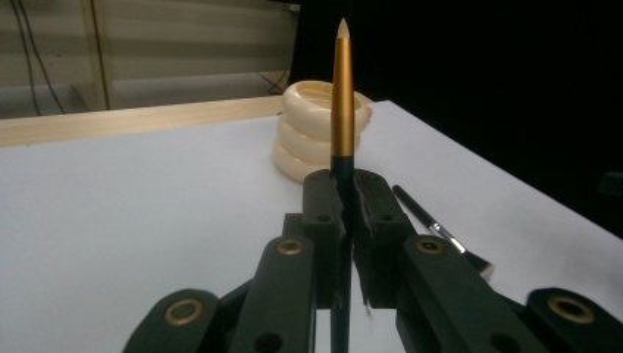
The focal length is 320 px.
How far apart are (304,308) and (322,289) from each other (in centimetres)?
2.5

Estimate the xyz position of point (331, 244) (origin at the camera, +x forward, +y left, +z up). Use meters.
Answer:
(0.073, -0.005, -0.016)

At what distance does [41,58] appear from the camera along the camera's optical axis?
1.160m

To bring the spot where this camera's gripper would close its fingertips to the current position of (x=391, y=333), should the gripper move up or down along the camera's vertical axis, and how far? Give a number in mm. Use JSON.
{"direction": "down", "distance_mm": 119}

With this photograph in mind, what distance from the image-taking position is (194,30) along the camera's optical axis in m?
1.465

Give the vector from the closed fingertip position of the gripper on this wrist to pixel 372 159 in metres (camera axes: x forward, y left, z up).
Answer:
(0.361, -0.081, 0.033)

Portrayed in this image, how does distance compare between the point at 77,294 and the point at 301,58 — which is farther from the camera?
the point at 301,58

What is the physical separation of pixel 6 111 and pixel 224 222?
5.105 ft

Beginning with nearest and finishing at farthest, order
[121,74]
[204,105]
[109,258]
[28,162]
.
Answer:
[109,258]
[28,162]
[204,105]
[121,74]

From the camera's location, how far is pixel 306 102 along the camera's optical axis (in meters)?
0.339

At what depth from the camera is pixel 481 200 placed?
0.453 meters

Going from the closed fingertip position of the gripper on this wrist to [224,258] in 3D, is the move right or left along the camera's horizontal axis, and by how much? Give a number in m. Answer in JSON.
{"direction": "left", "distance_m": 0.086}

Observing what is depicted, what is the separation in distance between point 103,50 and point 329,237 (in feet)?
5.151

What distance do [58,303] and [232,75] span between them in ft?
5.347

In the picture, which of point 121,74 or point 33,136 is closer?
point 33,136

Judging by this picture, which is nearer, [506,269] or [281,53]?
[506,269]

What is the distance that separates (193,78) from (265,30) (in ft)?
1.538

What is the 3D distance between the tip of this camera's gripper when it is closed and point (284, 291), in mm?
60

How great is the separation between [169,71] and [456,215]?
149.2cm

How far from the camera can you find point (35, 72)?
1167 millimetres

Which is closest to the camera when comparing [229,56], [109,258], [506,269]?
[109,258]

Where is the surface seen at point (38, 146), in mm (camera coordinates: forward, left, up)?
(329, 284, 32)

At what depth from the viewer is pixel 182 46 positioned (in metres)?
1.474

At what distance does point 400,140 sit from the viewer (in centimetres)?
54.9

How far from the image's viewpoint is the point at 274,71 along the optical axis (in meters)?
1.884

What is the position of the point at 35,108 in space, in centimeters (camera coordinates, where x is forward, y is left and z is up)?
(136.2, 118.8, 29.6)

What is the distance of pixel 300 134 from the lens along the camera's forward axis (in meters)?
0.353
